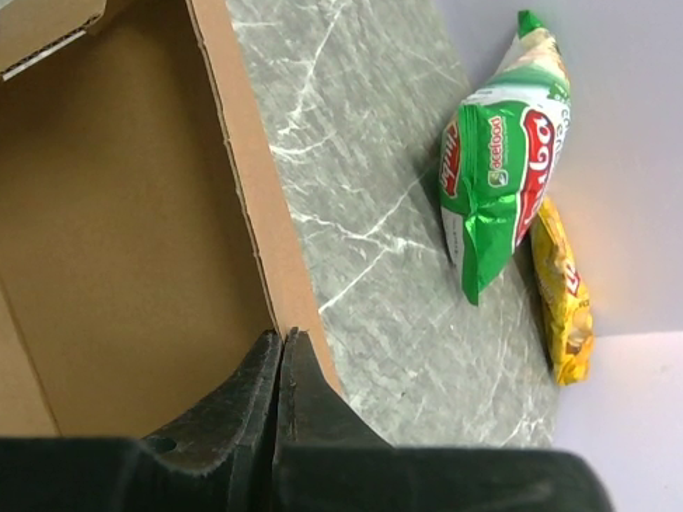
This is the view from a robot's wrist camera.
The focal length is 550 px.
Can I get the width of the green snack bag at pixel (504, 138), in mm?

Approximately 98 millimetres.

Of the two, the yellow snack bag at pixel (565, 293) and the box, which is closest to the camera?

The box.

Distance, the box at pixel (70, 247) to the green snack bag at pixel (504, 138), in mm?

Approximately 338 millimetres.

